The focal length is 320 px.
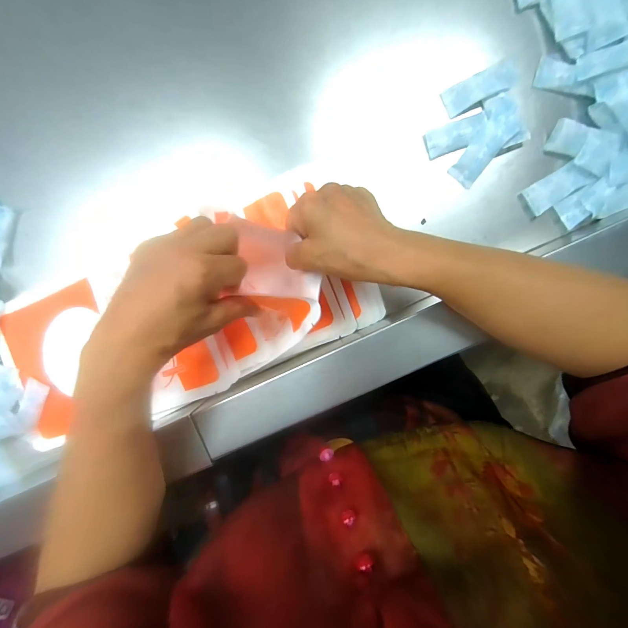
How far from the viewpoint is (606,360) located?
210mm

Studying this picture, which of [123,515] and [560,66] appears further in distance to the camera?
[560,66]

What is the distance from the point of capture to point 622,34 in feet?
0.940

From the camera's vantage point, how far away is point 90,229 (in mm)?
641

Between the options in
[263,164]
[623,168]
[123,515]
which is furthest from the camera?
[263,164]

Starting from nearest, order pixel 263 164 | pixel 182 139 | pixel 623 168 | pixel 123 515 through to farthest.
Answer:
pixel 123 515 → pixel 623 168 → pixel 182 139 → pixel 263 164

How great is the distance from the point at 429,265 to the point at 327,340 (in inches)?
5.40

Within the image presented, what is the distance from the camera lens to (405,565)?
178 mm

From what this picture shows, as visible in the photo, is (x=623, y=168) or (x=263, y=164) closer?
(x=623, y=168)

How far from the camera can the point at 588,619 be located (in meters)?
0.133

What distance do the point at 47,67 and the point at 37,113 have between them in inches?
2.84

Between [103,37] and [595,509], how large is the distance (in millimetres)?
872

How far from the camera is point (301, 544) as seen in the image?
19.4 cm

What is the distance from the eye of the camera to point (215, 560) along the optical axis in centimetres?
21.8

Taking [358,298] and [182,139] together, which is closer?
[358,298]

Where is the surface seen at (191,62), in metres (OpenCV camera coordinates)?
(-0.259, -0.532, 0.666)

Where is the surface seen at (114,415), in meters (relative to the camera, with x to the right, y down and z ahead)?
(-0.133, 0.067, 0.210)

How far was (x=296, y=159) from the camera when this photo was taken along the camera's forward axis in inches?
34.14

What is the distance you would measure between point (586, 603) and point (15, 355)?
20.13 inches

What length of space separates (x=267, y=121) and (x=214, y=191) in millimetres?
224

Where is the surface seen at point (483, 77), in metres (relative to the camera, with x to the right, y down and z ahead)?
(0.164, -0.229, 0.305)

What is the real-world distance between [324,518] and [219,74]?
0.866 metres

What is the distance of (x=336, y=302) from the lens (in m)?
0.318
